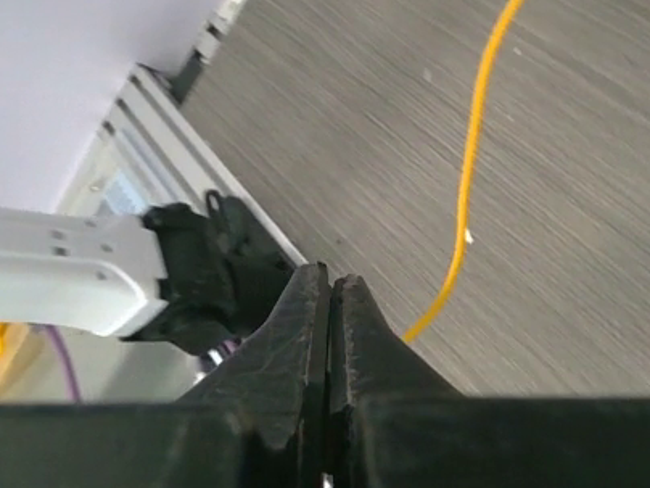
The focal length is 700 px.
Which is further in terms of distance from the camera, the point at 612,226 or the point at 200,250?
the point at 200,250

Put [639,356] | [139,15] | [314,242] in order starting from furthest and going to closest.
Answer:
[139,15], [314,242], [639,356]

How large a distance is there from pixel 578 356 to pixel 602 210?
88 mm

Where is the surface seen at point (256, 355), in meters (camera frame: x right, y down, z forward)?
(-0.009, 0.015, 0.098)

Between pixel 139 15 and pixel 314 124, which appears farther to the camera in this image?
pixel 139 15

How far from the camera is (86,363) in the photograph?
691 millimetres

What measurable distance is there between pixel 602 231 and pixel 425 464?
40.8cm

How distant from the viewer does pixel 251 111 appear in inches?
23.99

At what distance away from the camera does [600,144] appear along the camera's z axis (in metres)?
0.41

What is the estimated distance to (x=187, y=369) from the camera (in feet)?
2.05

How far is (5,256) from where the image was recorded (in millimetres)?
359

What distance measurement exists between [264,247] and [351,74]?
155 millimetres

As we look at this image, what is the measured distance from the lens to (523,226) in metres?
0.44

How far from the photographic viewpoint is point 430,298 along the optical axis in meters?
0.48

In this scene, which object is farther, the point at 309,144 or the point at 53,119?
the point at 53,119

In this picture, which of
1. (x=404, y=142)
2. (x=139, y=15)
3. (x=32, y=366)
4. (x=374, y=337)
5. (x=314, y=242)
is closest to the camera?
(x=374, y=337)

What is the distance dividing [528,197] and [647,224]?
75mm

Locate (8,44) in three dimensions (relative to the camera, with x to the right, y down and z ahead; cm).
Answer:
(-28.7, -18.2, 63.0)

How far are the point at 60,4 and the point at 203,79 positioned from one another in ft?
0.47

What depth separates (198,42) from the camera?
2.289ft

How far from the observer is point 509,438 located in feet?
0.11

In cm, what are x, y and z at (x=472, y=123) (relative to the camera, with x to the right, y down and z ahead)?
(10.1, -8.3, 46.9)

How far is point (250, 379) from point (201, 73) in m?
0.61
